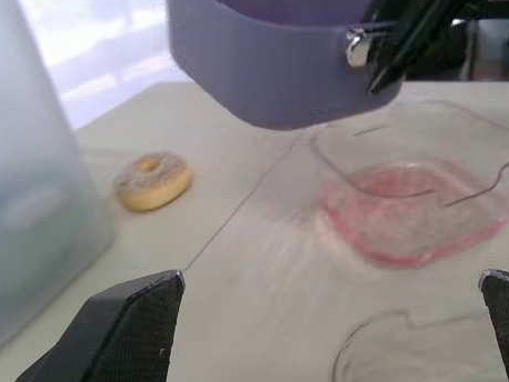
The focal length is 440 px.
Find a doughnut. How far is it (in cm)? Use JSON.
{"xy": [153, 180], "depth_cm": 46.1}
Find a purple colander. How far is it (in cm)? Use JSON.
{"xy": [271, 63], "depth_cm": 23.7}
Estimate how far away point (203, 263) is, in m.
0.389
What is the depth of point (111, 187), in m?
0.518
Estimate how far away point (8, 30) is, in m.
0.308
